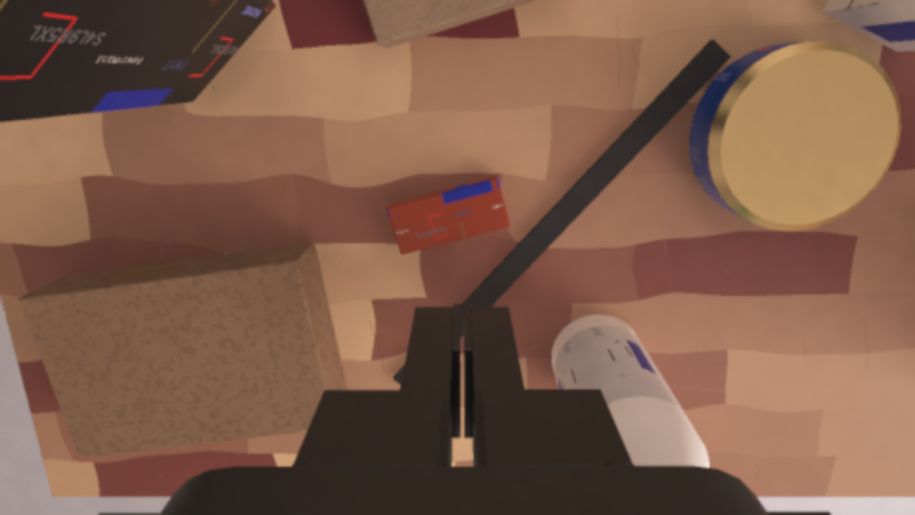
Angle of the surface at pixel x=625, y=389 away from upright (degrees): 0
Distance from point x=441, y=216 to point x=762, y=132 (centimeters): 15.4
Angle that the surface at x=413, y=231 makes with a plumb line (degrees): 90
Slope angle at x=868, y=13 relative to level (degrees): 90
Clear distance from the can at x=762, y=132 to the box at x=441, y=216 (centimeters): 9.5
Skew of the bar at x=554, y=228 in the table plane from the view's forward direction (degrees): 36
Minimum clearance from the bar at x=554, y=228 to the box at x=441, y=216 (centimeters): 1.1
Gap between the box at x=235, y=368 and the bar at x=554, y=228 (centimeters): 2.8
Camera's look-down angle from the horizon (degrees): 73
